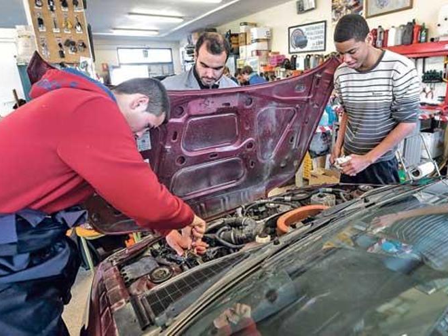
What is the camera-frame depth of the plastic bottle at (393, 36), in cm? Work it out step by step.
Edges: (394, 26), (393, 46)
Real size across the view ≈ 27.2 cm
Apparent size = sqrt((394 - 393)^2 + (46 - 26)^2) = 20 px
Focal length ≈ 310 px
Distance from the camera = focal length * real size / apparent size = 310 * 27.2 / 20 = 421.6 cm
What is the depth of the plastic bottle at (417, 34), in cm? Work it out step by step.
Edges: (417, 23), (414, 44)
Real size across the view ≈ 27.2 cm
Apparent size = sqrt((417 - 414)^2 + (44 - 23)^2) = 21 px
Distance from the camera = focal length * real size / apparent size = 310 * 27.2 / 21 = 401.5 cm
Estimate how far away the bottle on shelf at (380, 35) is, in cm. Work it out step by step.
Edges: (381, 26), (378, 47)
Real size across the view ≈ 31.7 cm
Apparent size = sqrt((381 - 378)^2 + (47 - 26)^2) = 21 px
Distance from the camera = focal length * real size / apparent size = 310 * 31.7 / 21 = 468.0 cm
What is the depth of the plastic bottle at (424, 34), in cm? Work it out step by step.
Edges: (423, 23), (423, 42)
Real size across the view ≈ 25.5 cm
Apparent size = 42 - 23 = 19 px
Distance from the camera = focal length * real size / apparent size = 310 * 25.5 / 19 = 416.1 cm
